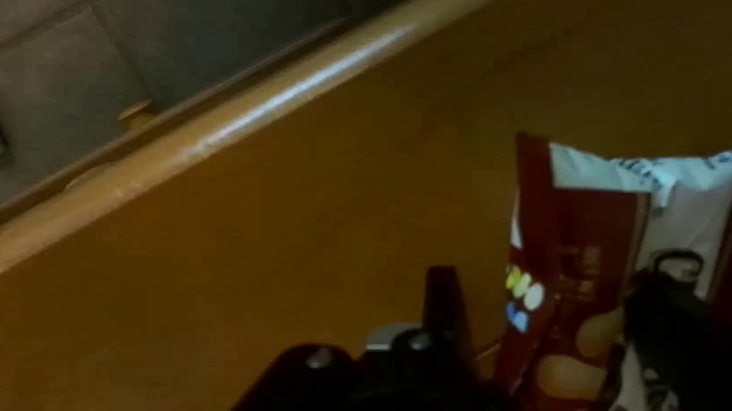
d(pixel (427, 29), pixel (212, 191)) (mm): 63
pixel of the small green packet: can't see any small green packet
